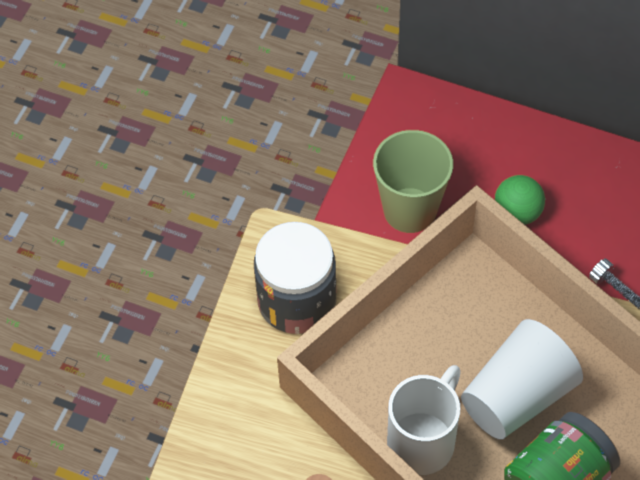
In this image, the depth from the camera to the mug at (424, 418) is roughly 1.65 m.
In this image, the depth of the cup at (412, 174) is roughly 1.78 m.
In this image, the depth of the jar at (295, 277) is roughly 1.63 m.
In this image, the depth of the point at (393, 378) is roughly 1.68 m.
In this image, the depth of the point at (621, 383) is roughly 1.67 m.
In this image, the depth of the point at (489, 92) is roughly 1.98 m.
